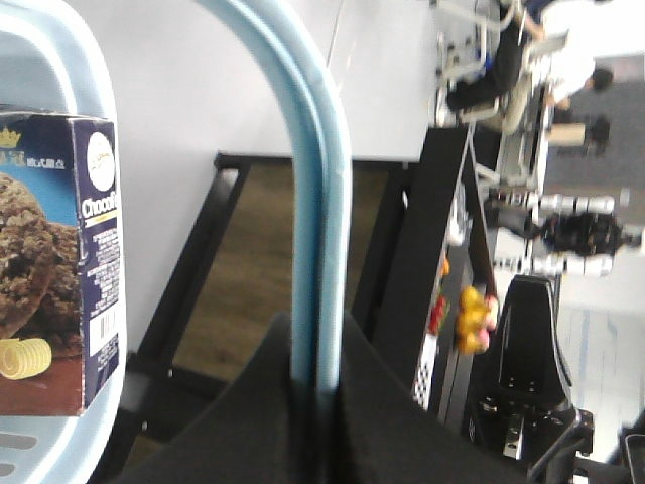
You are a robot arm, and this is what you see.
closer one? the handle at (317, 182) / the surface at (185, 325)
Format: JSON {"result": "handle at (317, 182)"}
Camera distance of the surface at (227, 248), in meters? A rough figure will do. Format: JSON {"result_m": 1.43}
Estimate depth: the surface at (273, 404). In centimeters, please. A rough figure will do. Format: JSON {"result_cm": 8}
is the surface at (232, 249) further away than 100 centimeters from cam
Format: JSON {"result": true}
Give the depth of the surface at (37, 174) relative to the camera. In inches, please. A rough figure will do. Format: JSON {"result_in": 7}
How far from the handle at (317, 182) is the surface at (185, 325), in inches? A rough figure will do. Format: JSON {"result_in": 54}
